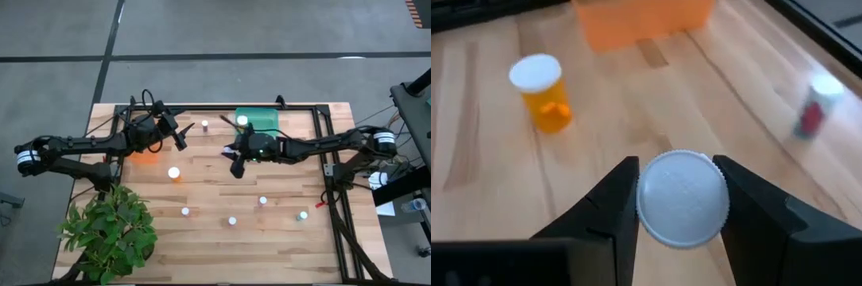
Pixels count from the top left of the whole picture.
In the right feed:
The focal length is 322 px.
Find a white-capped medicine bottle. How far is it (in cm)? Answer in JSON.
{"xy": [682, 195], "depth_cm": 8.3}
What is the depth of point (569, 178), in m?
0.286
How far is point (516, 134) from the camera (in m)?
0.322
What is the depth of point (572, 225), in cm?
6.3
